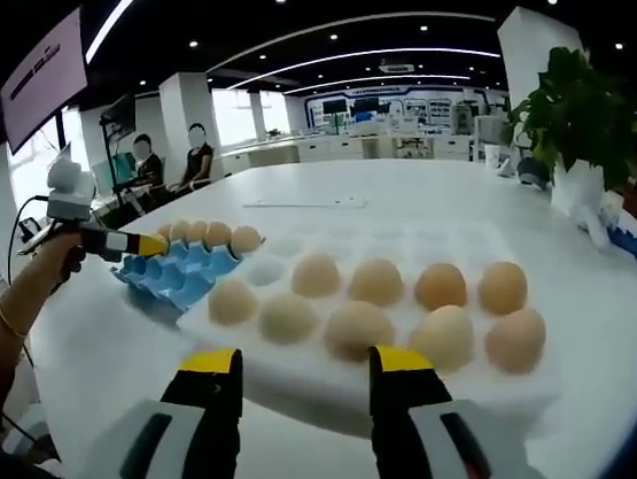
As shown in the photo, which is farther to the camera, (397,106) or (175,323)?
(397,106)

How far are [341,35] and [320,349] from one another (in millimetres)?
5000

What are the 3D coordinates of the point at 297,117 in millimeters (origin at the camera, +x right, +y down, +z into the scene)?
(-527, -3284, 5938)

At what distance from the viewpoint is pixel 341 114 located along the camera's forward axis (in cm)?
540.6

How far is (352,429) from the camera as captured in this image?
115 millimetres

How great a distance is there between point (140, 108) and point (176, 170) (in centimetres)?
171.9

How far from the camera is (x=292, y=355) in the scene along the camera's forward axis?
0.14m

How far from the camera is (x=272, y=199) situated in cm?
59.7

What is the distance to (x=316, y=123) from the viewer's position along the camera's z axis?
236.74 inches

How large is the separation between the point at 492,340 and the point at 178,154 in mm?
4870

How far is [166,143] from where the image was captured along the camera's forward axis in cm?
411.5

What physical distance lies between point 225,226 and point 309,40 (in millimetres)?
4949

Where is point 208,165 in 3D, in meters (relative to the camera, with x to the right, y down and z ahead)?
(-1.106, -0.744, 2.187)

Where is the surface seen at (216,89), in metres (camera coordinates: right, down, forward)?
(-2.465, -3.713, 4.731)

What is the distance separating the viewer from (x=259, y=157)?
3.25m

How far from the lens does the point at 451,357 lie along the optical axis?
110 mm

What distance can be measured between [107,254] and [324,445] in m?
0.30

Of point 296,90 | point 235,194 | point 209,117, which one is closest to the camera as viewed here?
point 235,194

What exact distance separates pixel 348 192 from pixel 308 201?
0.10 meters

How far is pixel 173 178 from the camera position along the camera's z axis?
160.63 inches

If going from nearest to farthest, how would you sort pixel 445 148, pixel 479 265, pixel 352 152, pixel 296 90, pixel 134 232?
1. pixel 479 265
2. pixel 134 232
3. pixel 445 148
4. pixel 352 152
5. pixel 296 90

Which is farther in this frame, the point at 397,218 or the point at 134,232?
the point at 134,232

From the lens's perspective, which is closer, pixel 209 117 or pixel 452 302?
pixel 452 302
